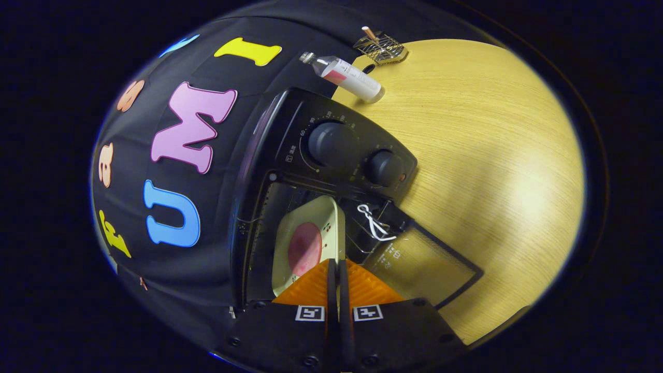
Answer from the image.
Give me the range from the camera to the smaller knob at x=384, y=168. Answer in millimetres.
Depth: 146 millimetres.
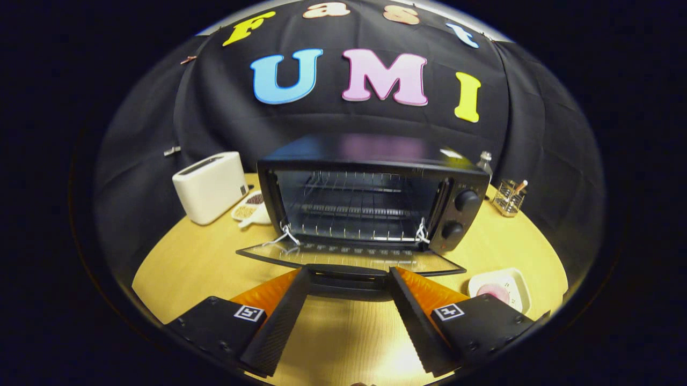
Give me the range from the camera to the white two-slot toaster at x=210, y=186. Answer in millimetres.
Depth: 365 millimetres.
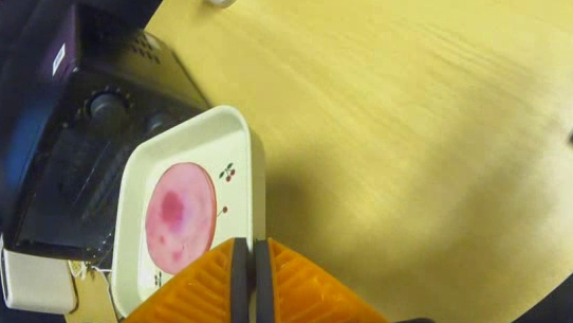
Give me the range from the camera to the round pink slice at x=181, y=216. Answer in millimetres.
Depth: 211 millimetres.
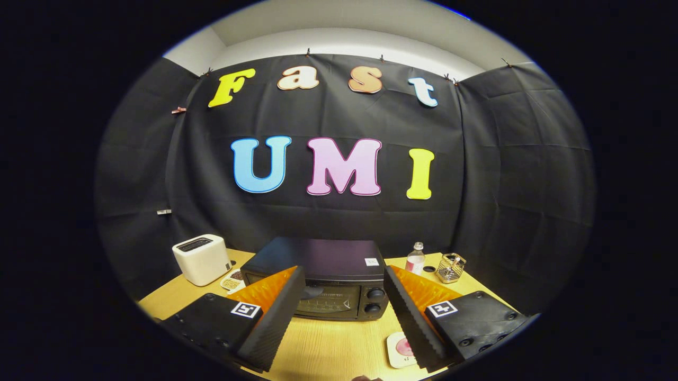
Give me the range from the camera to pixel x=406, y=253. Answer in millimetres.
Depth: 930 millimetres.
